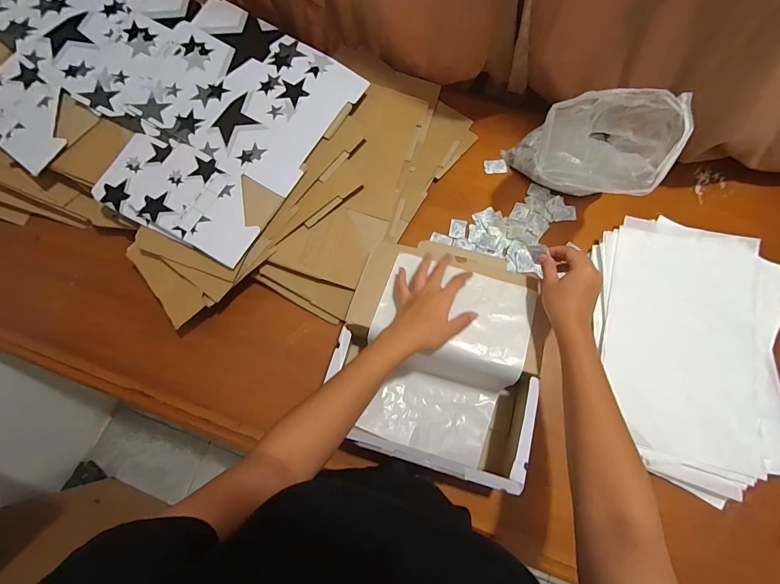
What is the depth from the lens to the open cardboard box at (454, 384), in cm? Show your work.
Edges: (340, 330), (540, 389)
Real size parallel to the image plane ~ 31.8 cm
Size in the image = sqrt((540 - 340)**2 + (389 - 330)**2) = 209 px
Focal length ~ 360 px
Distance from the camera = focal length * real size / size in the image = 360 * 31.8 / 209 = 54.8 cm
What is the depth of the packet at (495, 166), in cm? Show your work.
Edges: (483, 167), (507, 166)
Real size parallel to the image plane ~ 4.6 cm
Size in the image = sqrt((507 - 483)**2 + (167 - 166)**2) = 24 px
Distance from the camera = focal length * real size / size in the image = 360 * 4.6 / 24 = 69.0 cm
